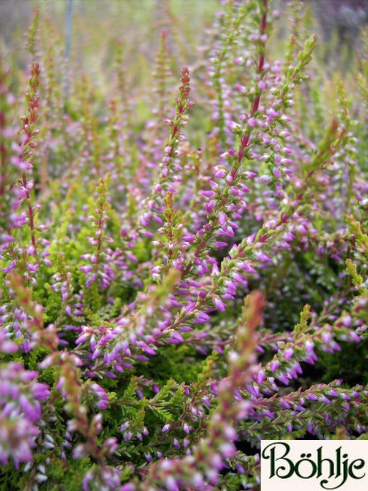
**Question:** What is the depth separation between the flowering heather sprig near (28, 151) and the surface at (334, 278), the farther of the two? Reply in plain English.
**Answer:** Approximately 8.6 centimetres.

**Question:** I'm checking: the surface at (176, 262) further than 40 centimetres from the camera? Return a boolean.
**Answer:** False

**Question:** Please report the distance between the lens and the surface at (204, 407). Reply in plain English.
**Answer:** Around 31.9 centimetres.

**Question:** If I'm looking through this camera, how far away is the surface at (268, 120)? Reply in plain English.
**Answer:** The surface at (268, 120) sits about 29.9 centimetres away.

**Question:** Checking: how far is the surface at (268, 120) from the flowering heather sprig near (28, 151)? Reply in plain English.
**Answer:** approx 11.3 centimetres

